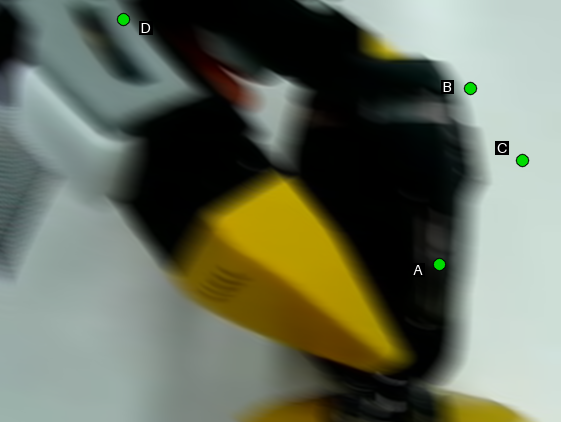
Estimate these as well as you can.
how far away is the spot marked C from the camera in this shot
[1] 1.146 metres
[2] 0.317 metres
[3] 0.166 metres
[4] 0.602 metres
[3] 0.166 metres
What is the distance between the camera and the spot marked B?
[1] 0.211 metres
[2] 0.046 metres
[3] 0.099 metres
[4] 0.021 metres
[1] 0.211 metres
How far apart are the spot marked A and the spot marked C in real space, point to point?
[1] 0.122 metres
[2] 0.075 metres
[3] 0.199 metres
[1] 0.122 metres
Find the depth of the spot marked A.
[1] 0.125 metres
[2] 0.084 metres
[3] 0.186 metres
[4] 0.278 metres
[2] 0.084 metres
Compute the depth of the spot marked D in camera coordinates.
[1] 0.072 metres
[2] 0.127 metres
[1] 0.072 metres
